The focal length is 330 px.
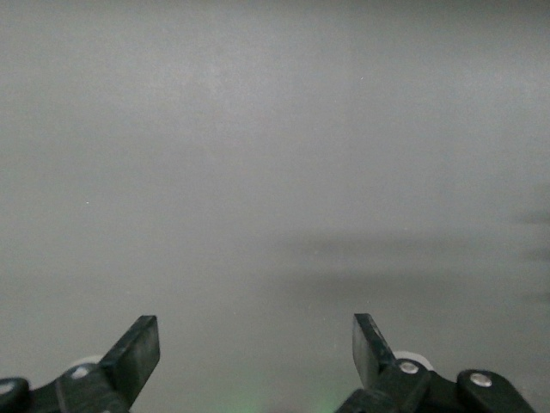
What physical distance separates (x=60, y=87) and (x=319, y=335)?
1.960 feet

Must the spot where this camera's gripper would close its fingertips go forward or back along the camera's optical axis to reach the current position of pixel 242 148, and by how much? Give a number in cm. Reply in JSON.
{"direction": "forward", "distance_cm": 37.6}

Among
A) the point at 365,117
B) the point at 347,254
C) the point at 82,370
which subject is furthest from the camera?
the point at 347,254

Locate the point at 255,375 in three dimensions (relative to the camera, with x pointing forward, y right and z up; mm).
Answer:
(612, -41, -305)

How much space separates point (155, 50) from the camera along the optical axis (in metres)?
0.51

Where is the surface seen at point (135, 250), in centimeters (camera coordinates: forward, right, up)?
(57.1, -24.5, -7.0)

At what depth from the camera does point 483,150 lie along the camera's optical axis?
0.54 metres

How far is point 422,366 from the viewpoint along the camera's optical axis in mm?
106

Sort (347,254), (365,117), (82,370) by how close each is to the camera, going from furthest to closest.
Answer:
(347,254)
(365,117)
(82,370)

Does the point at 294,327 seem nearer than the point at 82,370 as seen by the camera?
No

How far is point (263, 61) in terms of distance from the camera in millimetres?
516

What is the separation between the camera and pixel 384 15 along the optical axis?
503 millimetres

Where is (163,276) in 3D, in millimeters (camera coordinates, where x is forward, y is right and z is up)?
(579, -199, -116)

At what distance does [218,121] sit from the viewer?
53.3 cm

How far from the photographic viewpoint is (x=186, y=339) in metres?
0.60

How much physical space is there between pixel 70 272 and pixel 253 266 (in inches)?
12.67

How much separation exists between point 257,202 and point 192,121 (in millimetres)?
167

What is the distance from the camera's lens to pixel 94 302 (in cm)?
58.8

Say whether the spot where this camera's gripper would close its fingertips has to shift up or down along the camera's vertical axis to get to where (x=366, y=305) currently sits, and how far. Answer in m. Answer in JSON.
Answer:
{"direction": "down", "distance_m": 0.105}

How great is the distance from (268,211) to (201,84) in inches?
8.97

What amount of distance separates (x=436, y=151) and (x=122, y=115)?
51.0 cm

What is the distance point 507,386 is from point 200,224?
20.00 inches

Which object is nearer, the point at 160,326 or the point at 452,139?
the point at 452,139

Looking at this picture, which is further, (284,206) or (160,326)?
(160,326)

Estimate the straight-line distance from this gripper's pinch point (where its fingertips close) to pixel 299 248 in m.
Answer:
0.41

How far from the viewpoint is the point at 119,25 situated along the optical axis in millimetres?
508

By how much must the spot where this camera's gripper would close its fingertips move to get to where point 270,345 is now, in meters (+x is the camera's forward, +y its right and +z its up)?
(0.437, -0.003, -0.182)
